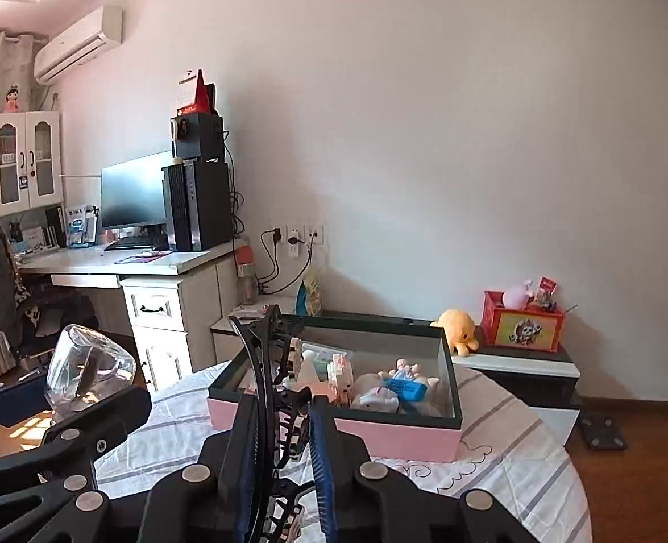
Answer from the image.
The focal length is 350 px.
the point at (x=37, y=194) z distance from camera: 1.67 metres
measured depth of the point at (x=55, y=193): 1.83 metres
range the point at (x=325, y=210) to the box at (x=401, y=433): 1.28 metres
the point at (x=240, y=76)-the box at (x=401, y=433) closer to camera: the box at (x=401, y=433)
